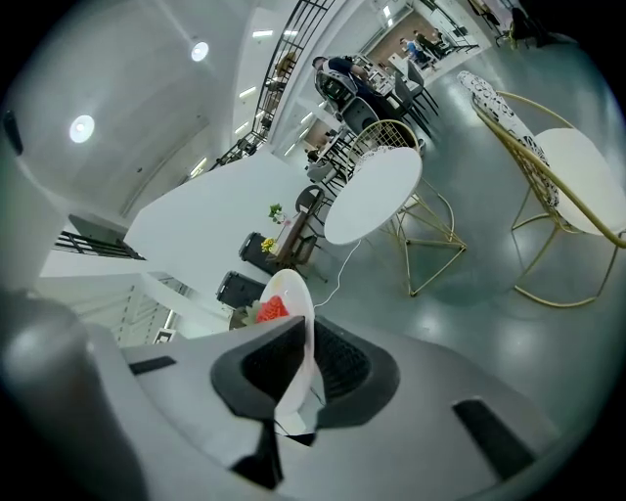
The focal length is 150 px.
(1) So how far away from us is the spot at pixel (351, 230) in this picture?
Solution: Depth: 0.51 m.
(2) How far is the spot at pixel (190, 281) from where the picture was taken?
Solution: The camera is 2.51 m from the spot at pixel (190, 281).
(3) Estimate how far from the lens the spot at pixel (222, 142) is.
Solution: Roughly 5.14 m from the viewpoint.
